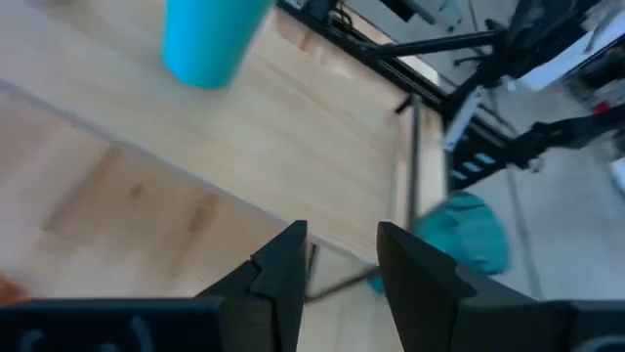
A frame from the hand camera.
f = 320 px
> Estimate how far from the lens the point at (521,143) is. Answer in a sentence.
I'd say 774 mm.
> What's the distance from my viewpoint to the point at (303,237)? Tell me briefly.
91 mm.
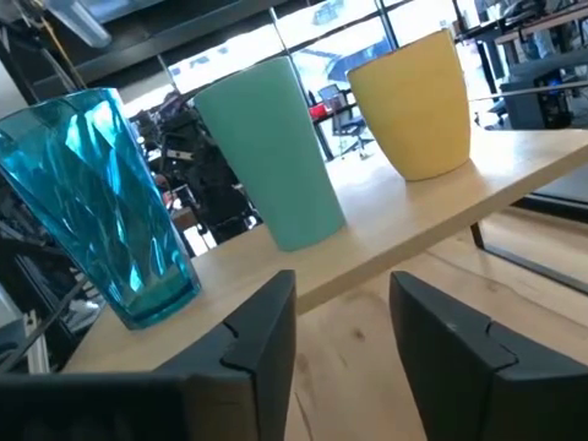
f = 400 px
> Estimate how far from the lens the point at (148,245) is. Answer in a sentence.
I'd say 287 mm.
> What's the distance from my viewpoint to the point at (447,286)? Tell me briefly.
430 mm.
